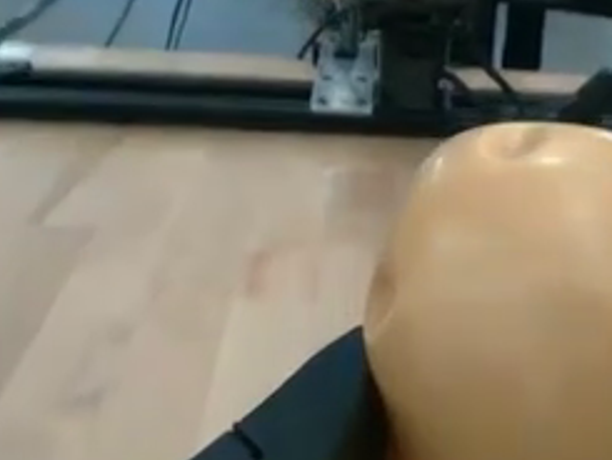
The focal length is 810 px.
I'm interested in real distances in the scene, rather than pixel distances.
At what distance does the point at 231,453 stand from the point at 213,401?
0.34 m

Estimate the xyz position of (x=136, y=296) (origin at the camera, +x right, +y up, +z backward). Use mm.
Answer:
(-92, -37, -487)

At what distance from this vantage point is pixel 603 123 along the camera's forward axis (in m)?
0.66

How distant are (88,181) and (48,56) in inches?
9.16

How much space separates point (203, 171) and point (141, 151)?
59 mm

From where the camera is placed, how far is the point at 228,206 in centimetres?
57.7

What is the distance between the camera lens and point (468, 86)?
730mm

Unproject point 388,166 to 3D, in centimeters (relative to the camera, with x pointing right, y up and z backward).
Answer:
(6.5, 4.9, -62.6)

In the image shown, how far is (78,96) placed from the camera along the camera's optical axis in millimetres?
703

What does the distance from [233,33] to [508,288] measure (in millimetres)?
2969

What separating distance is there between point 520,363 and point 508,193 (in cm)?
1.7

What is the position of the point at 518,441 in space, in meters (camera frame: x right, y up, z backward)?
(0.020, -0.020, -0.073)

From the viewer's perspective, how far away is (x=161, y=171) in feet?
2.04

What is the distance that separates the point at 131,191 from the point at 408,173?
0.644ft

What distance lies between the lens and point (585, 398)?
0.07m

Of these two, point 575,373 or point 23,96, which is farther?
point 23,96

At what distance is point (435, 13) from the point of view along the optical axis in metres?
0.63

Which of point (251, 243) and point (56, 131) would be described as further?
point (56, 131)

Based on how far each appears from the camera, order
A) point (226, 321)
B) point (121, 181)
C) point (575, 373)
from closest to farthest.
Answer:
point (575, 373) → point (226, 321) → point (121, 181)

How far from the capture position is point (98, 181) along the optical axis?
1.991ft

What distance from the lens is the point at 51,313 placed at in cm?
47.3

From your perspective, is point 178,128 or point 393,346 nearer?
point 393,346

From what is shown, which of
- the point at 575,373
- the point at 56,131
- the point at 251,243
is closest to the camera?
the point at 575,373
